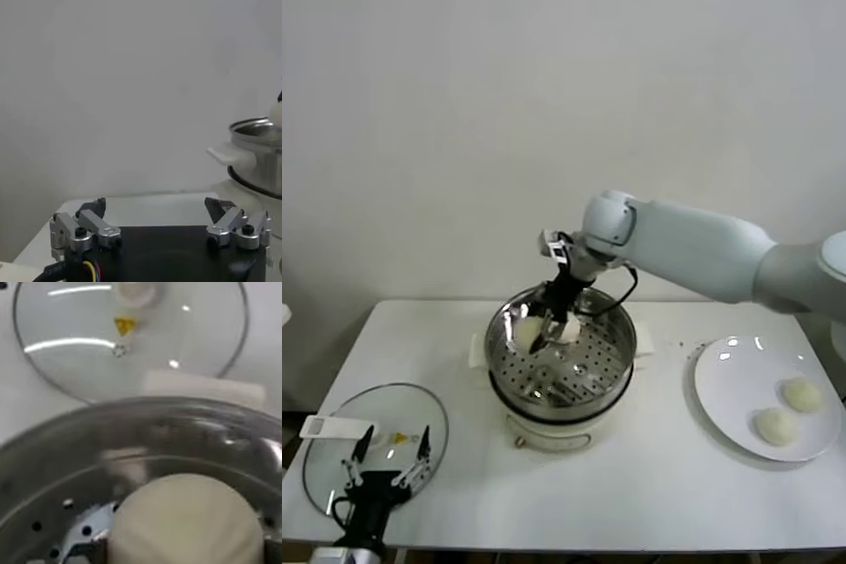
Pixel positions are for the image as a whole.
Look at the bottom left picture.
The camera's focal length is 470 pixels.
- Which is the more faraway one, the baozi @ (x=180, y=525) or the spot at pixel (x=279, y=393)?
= spot at pixel (x=279, y=393)
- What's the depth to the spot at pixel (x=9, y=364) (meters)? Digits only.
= 0.537
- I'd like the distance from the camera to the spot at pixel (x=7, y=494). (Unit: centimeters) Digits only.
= 27.8
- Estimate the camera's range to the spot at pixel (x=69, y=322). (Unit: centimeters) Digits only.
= 55.9
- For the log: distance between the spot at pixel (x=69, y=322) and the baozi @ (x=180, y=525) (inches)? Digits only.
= 15.2
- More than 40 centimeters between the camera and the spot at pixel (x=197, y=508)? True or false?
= False.
